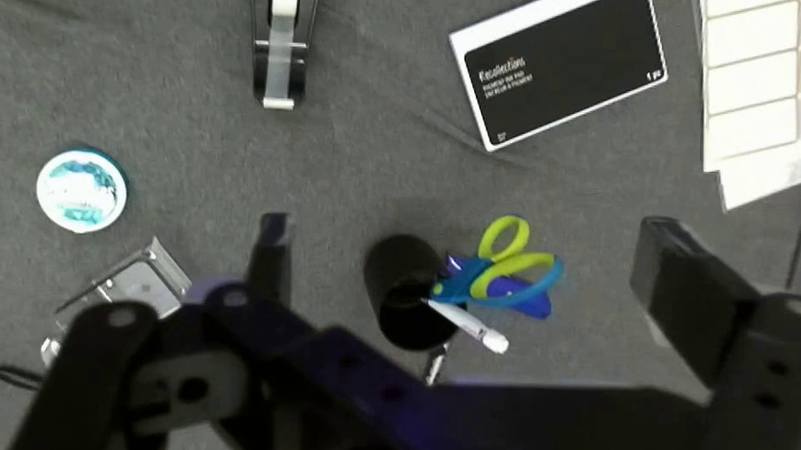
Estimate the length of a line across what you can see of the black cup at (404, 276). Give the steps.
Physical span: about 11.4 cm
Endpoints: (396, 235), (420, 350)
Apparent span = sqrt((420 - 396)^2 + (350 - 235)^2) = 117 px
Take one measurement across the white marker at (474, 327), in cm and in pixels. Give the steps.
Physical span: about 7.6 cm
Endpoints: (435, 301), (506, 349)
Apparent span = sqrt((506 - 435)^2 + (349 - 301)^2) = 86 px
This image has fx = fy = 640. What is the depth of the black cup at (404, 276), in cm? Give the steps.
Distance = focal length * physical span / apparent span = 640 * 11.4 / 117 = 62.4 cm
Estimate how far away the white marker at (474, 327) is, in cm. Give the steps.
Distance = focal length * physical span / apparent span = 640 * 7.6 / 86 = 56.6 cm
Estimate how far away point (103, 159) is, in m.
0.58
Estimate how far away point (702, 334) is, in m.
0.13
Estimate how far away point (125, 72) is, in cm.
58.2
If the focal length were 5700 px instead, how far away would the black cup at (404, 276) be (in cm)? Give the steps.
Distance = focal length * physical span / apparent span = 5700 * 11.4 / 117 = 555.4 cm
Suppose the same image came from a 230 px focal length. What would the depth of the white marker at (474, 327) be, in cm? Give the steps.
Distance = focal length * physical span / apparent span = 230 * 7.6 / 86 = 20.3 cm
